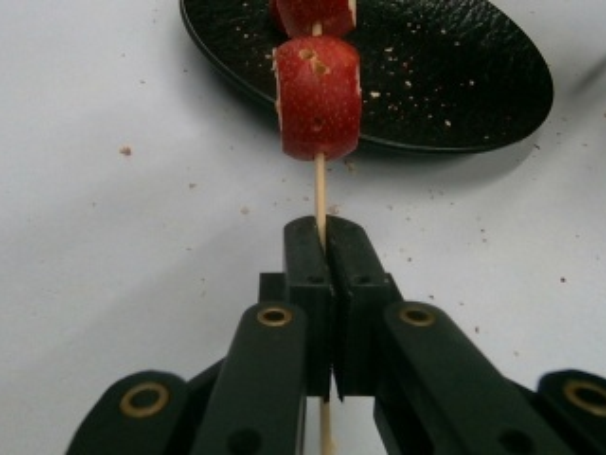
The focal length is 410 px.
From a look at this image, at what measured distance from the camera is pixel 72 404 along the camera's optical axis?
0.354ft

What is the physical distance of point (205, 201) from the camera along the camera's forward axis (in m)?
0.159

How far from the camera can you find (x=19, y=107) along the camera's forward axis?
0.545 ft

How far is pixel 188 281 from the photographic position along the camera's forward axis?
13.8 centimetres

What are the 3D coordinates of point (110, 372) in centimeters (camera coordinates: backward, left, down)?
(-11.5, 5.6, 4.2)

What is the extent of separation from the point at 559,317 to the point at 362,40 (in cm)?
17.6

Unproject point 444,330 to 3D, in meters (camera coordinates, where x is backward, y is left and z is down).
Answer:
(-0.067, -0.022, 0.016)

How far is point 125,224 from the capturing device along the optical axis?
0.145m

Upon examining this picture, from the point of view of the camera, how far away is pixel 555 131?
0.809ft

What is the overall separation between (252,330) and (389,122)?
14.9cm

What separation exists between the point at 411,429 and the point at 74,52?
21.9cm

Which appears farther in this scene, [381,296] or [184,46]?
[184,46]

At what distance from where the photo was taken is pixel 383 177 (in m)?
0.191

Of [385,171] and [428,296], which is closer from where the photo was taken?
[428,296]

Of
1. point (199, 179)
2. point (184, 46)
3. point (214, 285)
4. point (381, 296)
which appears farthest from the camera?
point (184, 46)

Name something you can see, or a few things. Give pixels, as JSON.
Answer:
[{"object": "thin wooden skewer", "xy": [317, 190]}]

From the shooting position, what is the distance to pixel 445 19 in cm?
27.3

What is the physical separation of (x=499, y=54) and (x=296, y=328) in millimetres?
251
